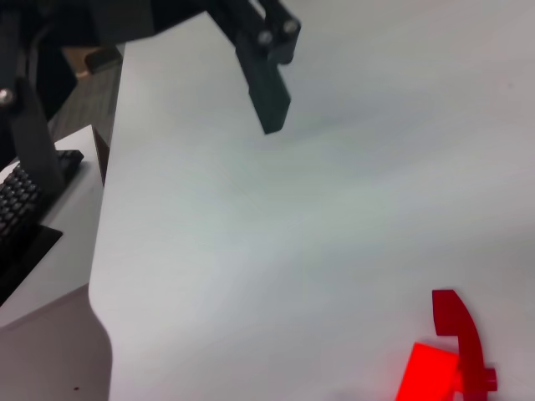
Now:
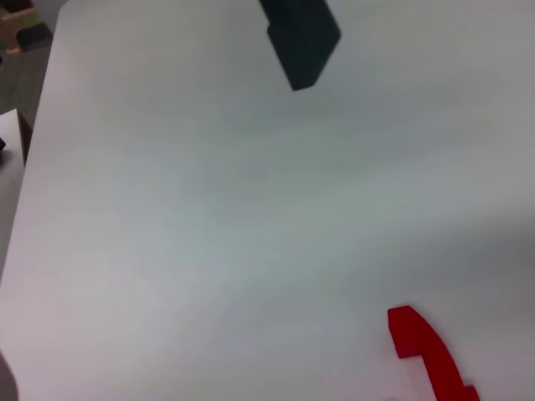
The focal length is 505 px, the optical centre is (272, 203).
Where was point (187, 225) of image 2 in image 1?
[243, 207]
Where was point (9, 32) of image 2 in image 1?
[78, 57]
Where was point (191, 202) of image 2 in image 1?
[245, 188]
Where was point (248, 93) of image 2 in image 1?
[292, 93]
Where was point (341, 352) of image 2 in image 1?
[373, 301]
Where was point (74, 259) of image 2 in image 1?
[152, 239]
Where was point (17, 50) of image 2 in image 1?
[86, 73]
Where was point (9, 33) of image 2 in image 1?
[79, 59]
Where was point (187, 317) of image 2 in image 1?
[246, 280]
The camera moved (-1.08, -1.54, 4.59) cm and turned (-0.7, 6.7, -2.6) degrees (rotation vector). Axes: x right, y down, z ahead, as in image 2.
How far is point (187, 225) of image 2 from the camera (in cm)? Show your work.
In image 1: (243, 207)
Lens distortion: small
Corrected for the turn = (243, 207) rotated by (0.7, -6.7, 2.6) degrees = (183, 198)
Shift in y = 198 - 225 = -27 px
Pixels from centre = 198 - 203 = -5 px
Depth = (focal length * move down - pixels from centre * move ahead) / shift = (505 * (-1.54) - (-5) * 4.59) / (-27) = (-777.7 - (-22.95)) / (-27) = -754.75 / (-27) = 28.0 cm
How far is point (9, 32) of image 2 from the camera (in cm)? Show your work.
In image 1: (78, 57)
Lens distortion: small
Corrected for the turn = (78, 57) rotated by (0.7, -6.7, 2.6) degrees = (13, 32)
Shift in x = 13 - 9 = 4 px, too small to triangulate
Estimated depth ~ 205.5 cm
